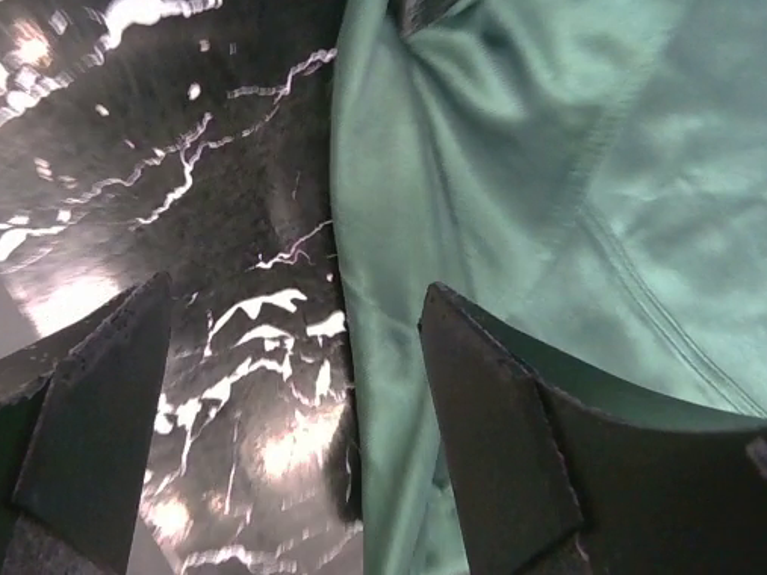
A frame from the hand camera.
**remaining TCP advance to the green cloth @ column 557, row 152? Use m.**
0.079 m

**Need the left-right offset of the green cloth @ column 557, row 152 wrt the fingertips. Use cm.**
Right by 9.9 cm

